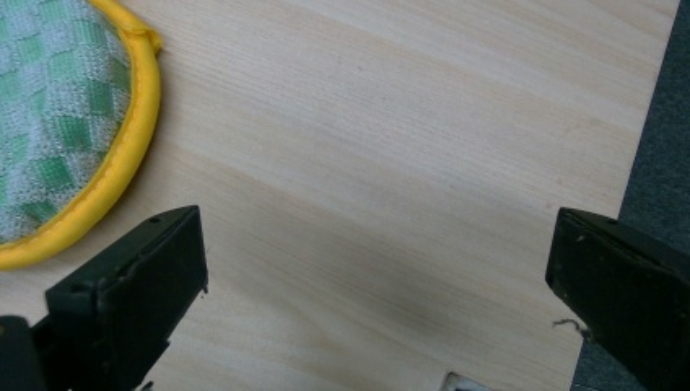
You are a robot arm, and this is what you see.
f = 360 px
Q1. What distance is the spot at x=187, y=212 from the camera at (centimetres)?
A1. Approximately 8.3 centimetres

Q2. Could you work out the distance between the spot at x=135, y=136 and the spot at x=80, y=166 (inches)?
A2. Approximately 0.9 inches

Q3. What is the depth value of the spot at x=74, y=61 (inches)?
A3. Approximately 4.8 inches

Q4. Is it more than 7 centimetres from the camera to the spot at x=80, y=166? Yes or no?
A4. Yes

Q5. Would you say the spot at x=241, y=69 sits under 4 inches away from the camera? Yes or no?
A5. No

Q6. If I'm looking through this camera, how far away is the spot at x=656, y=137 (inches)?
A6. Approximately 27.6 inches

